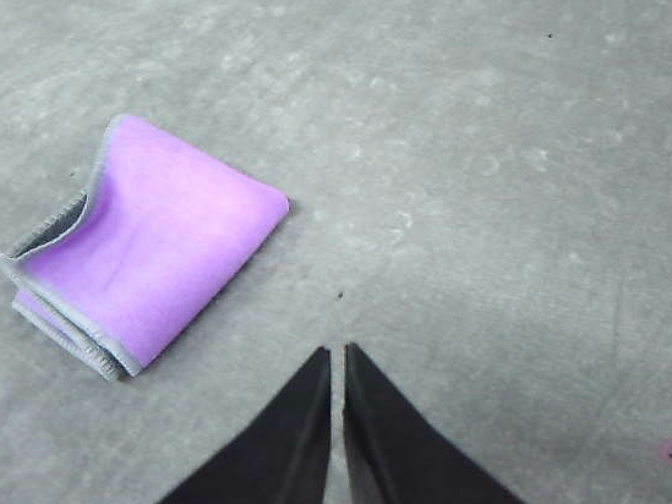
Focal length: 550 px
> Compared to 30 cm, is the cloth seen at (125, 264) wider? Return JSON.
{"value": false}
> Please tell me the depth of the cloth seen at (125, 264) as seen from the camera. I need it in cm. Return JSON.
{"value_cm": 31.0}
